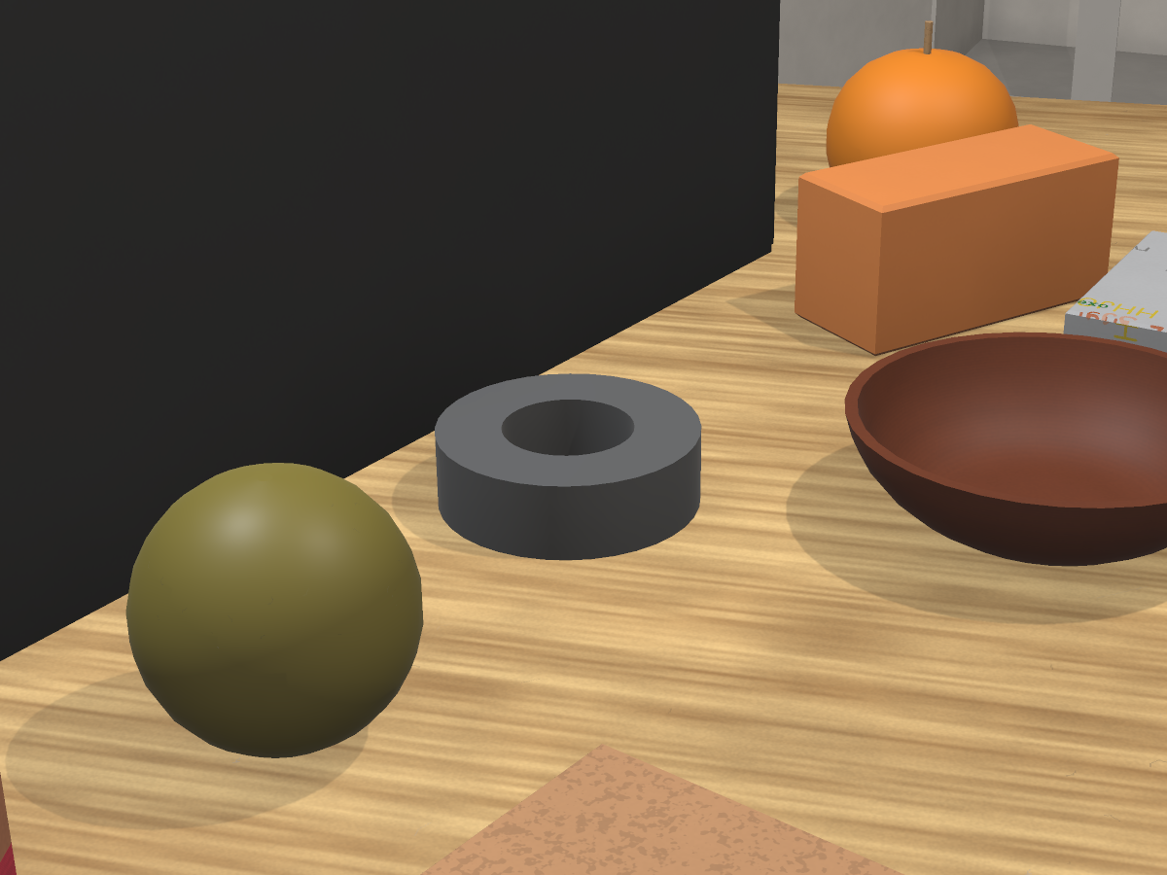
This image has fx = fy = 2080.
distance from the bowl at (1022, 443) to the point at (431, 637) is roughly 16.3 centimetres
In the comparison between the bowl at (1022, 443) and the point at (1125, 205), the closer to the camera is the bowl at (1022, 443).
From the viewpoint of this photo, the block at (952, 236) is 58.0 centimetres away.
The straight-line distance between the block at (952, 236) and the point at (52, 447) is 26.4 centimetres.
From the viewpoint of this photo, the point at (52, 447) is 43.7 centimetres away.
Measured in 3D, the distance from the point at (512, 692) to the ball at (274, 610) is 7.0 centimetres.
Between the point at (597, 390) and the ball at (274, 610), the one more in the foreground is the ball at (274, 610).
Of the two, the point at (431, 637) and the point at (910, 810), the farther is the point at (431, 637).
